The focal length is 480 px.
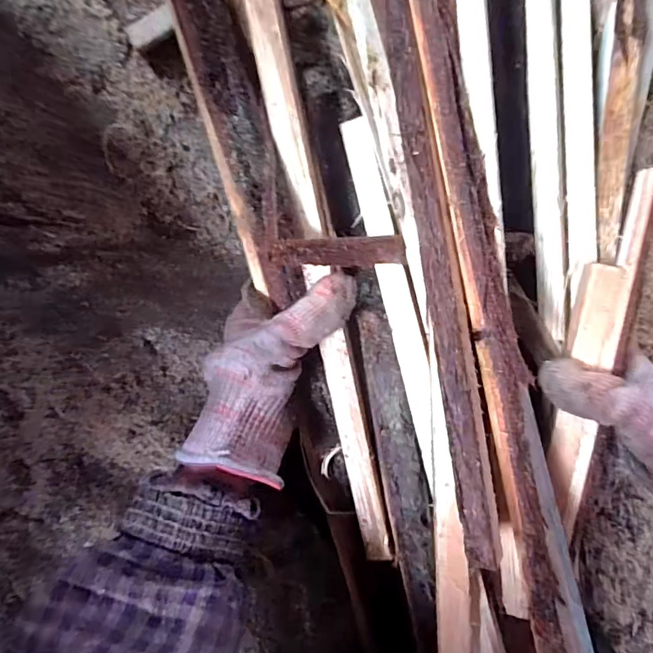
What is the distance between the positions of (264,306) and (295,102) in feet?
0.402

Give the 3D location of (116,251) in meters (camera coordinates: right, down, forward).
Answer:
(-0.151, -0.056, 0.385)

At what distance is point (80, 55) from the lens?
1.267 feet

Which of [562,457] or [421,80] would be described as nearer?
[421,80]

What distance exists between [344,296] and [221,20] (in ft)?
0.611

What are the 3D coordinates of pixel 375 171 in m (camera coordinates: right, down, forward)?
(0.033, -0.097, 0.302)

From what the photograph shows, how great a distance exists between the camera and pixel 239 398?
0.280 metres

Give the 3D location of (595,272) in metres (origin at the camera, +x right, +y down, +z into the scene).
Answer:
(0.157, -0.032, 0.262)

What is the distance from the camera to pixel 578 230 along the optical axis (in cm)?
29.3

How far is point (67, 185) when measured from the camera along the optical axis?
38.5cm

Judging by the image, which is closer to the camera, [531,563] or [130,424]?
[531,563]

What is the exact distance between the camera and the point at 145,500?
274 mm

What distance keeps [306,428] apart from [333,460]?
2.8 cm

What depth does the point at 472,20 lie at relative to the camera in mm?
243

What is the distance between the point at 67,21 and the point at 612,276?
42.0cm

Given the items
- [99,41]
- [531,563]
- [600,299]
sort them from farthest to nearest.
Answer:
[99,41] → [600,299] → [531,563]

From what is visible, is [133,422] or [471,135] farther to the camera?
[133,422]

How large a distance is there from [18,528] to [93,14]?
0.388m

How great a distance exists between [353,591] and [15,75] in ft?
1.461

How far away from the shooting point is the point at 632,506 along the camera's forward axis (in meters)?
0.349

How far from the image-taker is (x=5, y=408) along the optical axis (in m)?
0.400

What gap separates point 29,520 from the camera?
0.405 meters

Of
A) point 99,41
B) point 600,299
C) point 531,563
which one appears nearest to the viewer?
point 531,563
